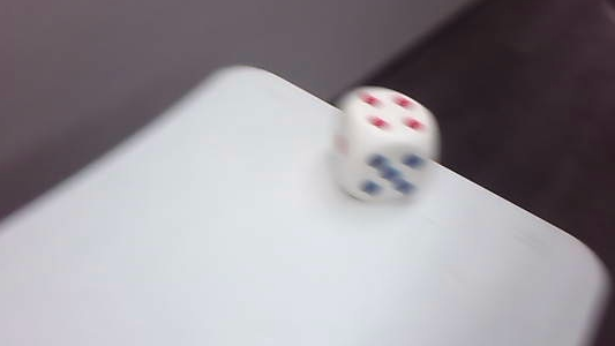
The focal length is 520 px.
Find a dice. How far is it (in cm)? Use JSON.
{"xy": [388, 141], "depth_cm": 46.6}
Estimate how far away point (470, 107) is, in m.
1.849
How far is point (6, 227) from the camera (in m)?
0.445
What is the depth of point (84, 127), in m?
0.897
